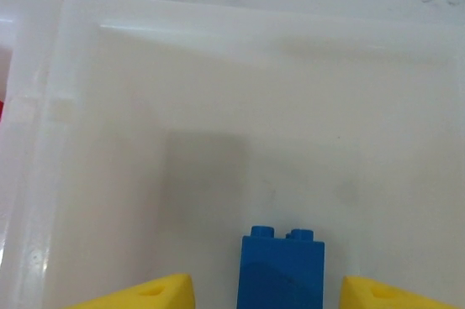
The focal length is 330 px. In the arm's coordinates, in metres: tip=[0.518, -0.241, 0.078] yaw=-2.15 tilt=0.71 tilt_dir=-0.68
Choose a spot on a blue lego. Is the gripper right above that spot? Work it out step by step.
Blue lego: pixel (280, 287)
Where the gripper would land: (262, 284)
Gap right in the image ≈ 0.006 m
Gap up in the image ≈ -0.001 m
Image right, in the arm's axes = (cos(yaw), sin(yaw)) = (cos(-2.15), sin(-2.15)) = (-0.547, -0.837)
Image up, in the arm's axes = (-sin(yaw), cos(yaw)) = (0.837, -0.547)
Move = gap right * image right + gap up * image up = 0.006 * (-0.547, -0.837) + (-0.001) * (0.837, -0.547) = (-0.004, -0.004) m
Goal = tip + move = (0.518, -0.241) + (-0.004, -0.004) = (0.514, -0.245) m
Distance to move = sqrt((-0.004)^2 + (-0.004)^2) = 0.006 m
Lined up (within 0.02 m)? 0.006 < 0.02, so yes
